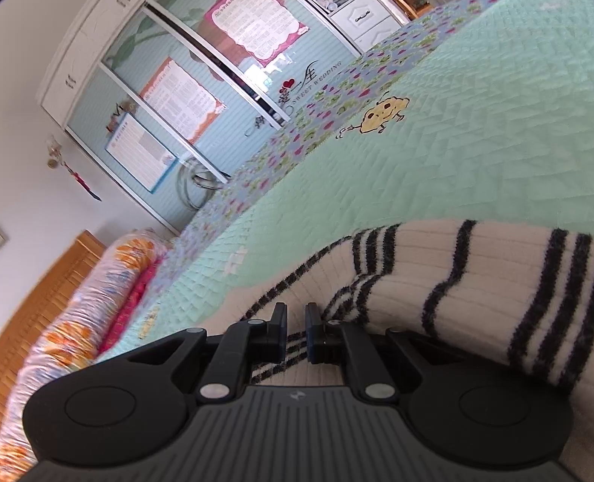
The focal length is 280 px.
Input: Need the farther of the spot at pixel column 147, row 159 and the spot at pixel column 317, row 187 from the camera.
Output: the spot at pixel column 147, row 159
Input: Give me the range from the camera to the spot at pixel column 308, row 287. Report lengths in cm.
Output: 12.9 centimeters
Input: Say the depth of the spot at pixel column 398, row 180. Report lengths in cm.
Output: 17.0 centimeters
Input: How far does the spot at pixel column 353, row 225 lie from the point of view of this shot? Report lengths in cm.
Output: 17.5 centimeters
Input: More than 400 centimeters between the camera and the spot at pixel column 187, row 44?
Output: no
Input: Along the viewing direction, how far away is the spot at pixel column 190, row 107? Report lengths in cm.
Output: 180.9 centimeters
